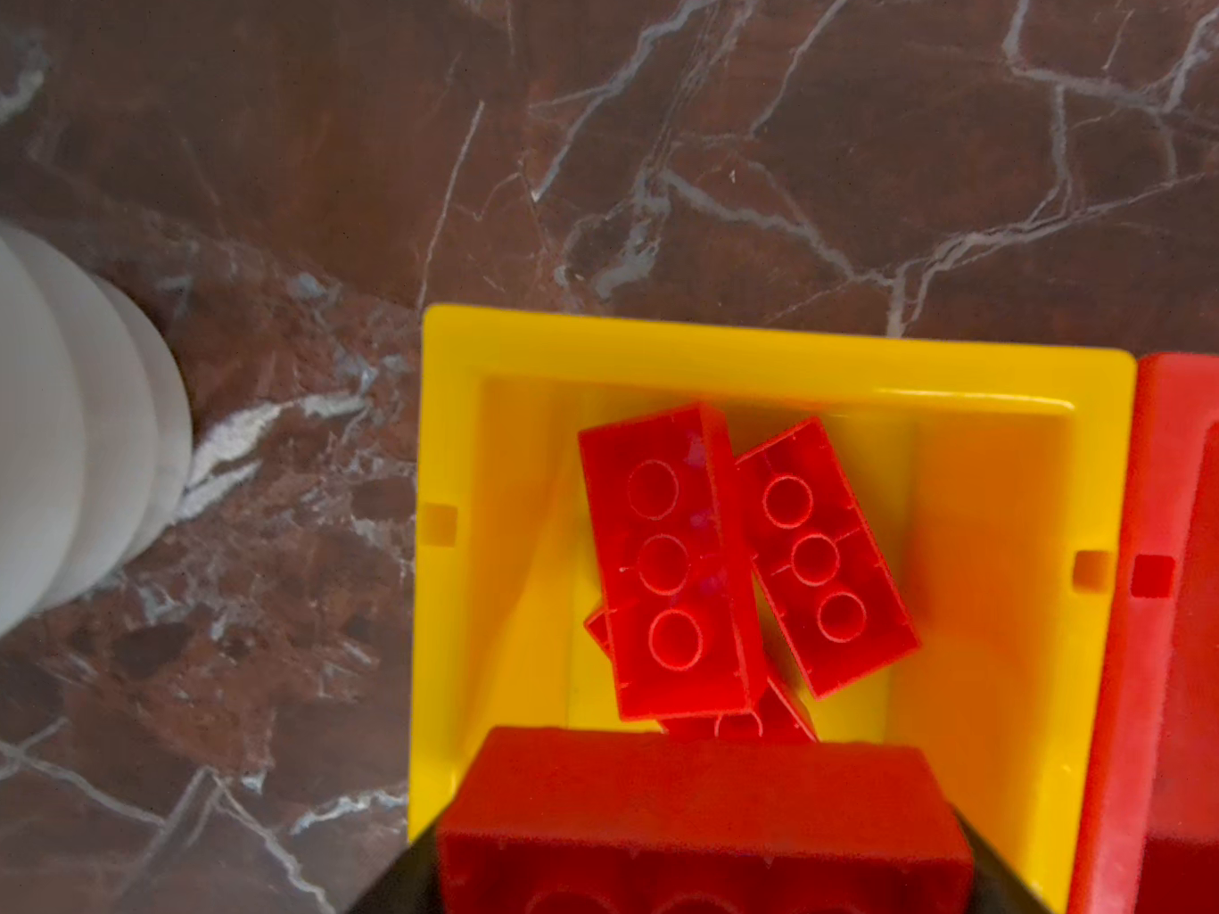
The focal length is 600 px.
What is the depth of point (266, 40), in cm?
17.0
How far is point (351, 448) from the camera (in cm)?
18.2
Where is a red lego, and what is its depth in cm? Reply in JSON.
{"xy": [685, 888], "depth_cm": 7.1}
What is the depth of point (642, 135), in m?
0.171
